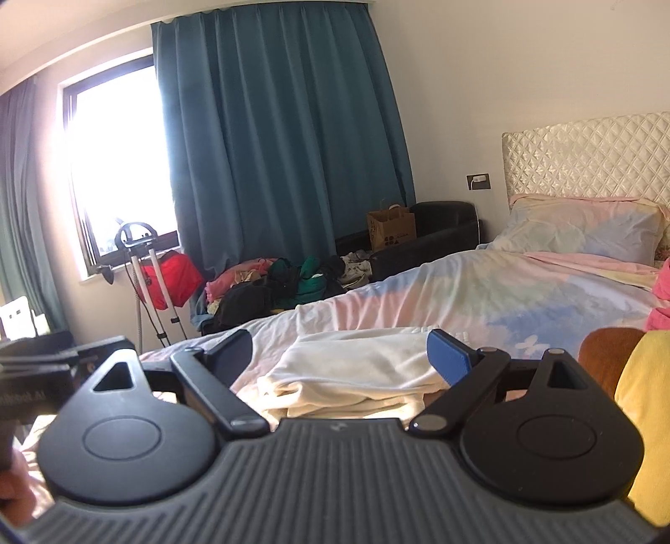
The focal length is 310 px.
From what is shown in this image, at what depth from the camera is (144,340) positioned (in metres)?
1.698

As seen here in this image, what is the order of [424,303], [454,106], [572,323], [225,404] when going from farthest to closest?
[454,106] > [424,303] > [572,323] > [225,404]

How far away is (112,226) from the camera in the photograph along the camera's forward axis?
169.2 centimetres

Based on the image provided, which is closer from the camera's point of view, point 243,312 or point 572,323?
point 572,323

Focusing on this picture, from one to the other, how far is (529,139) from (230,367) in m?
1.424

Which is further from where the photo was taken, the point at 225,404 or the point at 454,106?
the point at 454,106

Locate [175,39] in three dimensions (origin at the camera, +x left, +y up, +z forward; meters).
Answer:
(1.088, 1.449, 1.447)

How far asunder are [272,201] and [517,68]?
1.550 m

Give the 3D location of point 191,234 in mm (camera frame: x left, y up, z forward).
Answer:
(880, 153, 1690)

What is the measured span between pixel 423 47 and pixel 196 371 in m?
2.047

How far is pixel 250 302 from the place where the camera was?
1.348 metres

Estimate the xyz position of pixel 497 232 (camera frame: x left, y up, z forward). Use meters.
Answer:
(-0.847, 0.154, 1.545)

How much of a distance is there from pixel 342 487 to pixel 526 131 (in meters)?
1.469

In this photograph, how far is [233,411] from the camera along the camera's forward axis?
2.41 inches

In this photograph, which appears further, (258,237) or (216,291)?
(258,237)

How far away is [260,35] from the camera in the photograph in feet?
5.366

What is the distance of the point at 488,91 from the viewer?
1.250 meters

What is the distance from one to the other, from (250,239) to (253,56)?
121.3cm

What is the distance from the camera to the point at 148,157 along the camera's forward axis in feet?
5.519

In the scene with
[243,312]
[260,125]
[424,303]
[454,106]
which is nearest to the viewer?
[424,303]

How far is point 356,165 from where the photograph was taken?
6.651 feet

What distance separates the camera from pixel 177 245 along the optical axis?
1711 mm

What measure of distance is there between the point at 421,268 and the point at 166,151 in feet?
5.202
